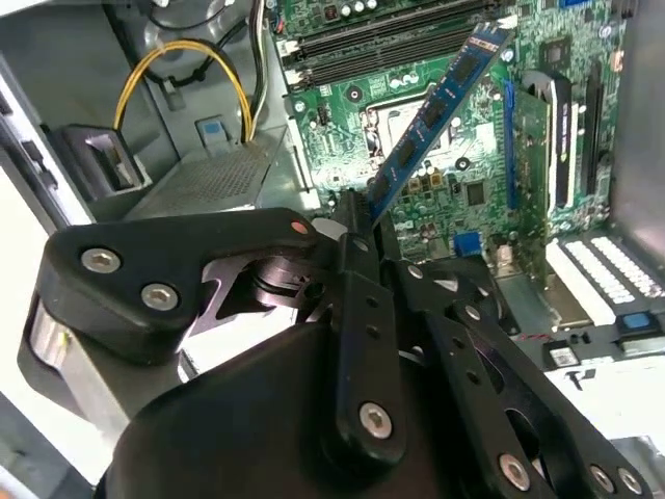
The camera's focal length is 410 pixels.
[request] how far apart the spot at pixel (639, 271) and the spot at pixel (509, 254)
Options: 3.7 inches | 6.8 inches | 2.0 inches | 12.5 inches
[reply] 3.7 inches
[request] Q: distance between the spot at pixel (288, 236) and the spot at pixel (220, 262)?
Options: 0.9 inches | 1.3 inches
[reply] 0.9 inches
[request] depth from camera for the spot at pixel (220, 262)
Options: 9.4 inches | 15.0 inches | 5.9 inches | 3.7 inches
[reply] 3.7 inches
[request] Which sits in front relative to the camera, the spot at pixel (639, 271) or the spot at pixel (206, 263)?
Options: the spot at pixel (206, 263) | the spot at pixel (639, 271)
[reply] the spot at pixel (206, 263)
